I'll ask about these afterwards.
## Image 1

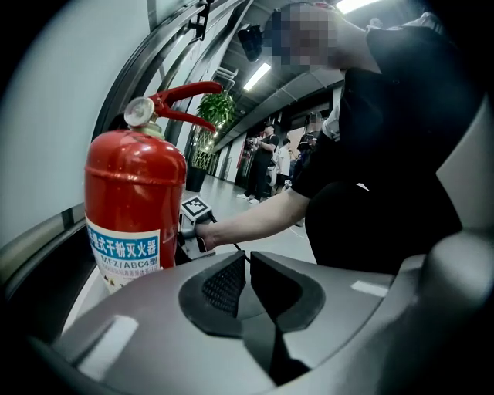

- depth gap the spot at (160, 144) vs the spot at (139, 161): 2 cm.
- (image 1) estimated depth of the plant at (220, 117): 162 cm.
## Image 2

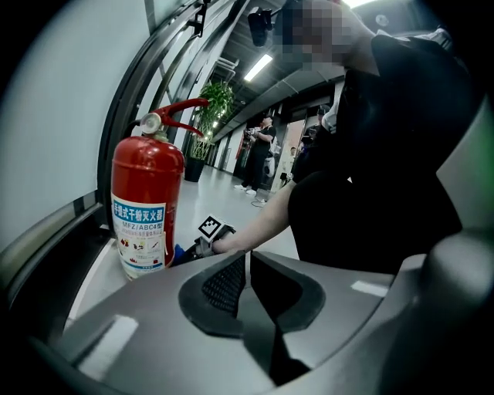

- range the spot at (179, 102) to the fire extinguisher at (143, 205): 18 cm.
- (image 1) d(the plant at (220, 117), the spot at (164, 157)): 198 cm.
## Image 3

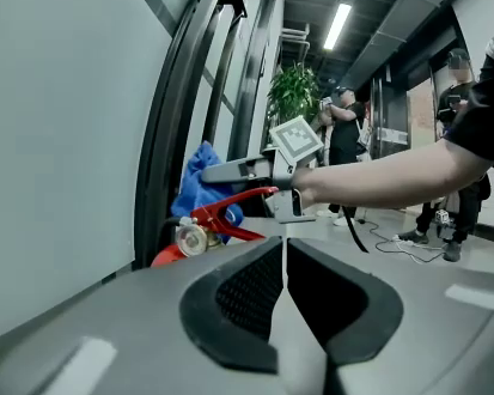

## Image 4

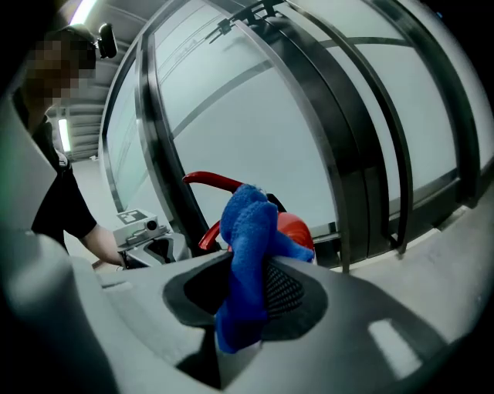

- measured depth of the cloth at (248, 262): 8 cm.
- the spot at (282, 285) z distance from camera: 7 cm.
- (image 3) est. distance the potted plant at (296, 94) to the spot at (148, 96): 174 cm.
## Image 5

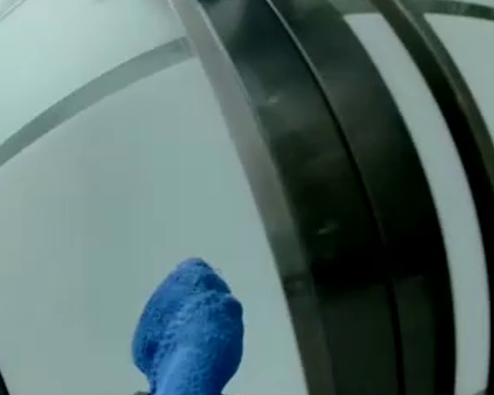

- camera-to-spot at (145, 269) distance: 30 cm.
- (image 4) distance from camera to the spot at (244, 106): 36 cm.
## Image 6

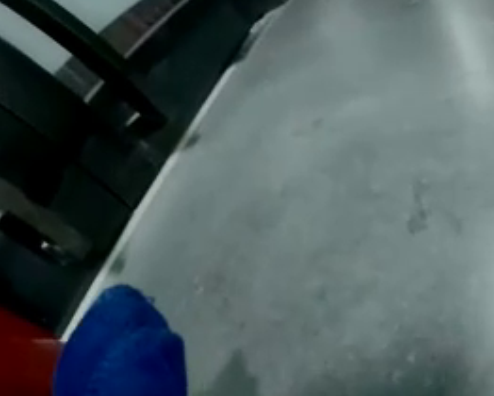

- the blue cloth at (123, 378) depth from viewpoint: 7 cm.
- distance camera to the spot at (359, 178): 23 cm.
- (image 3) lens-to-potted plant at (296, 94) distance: 167 cm.
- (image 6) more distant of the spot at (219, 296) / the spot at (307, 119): The spot at (307, 119).
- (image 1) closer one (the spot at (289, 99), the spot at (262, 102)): The spot at (289, 99).
